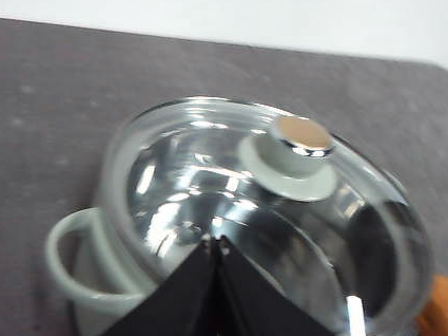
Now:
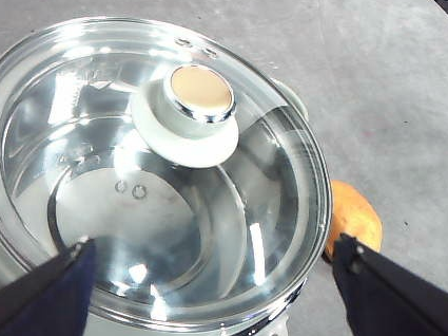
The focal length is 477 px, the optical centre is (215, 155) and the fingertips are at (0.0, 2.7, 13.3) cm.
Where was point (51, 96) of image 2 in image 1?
[171, 161]
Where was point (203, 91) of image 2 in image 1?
[305, 133]
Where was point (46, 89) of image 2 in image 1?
[169, 153]
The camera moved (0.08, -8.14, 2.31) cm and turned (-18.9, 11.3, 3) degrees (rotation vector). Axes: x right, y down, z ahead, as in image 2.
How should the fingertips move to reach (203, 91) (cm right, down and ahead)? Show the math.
Same point in image 1: (305, 133)
Lens distortion: small
With the camera's turn undone = (305, 133) rotated by (18.9, -11.3, -3) degrees = (206, -34)
Shift in y = -34 − 91 = -125 px
Pixels from centre = -34 − 155 = -189 px
Depth = (focal length × move down − pixels from centre × move ahead) / shift = (477 × (-8.14) − (-189) × 2.31) / (-125) = (-3882.78 − (-436.59)) / (-125) = -3446.19 / (-125) = 27.6 cm
Right of the camera = (x − centre x) × depth / focal length = (203 − 215) × 27.6 / 477 = -0.7 cm
Down from the camera = (y − centre y) × depth / focal length = (91 − 155) × 27.6 / 477 = -3.7 cm
Offset = (right, down, depth) − fingertips = (-0.7, -3.7, 27.6) − (0.0, 2.7, 13.3) = (-0.7, -6.4, 14.3) cm
Between the fingers? no
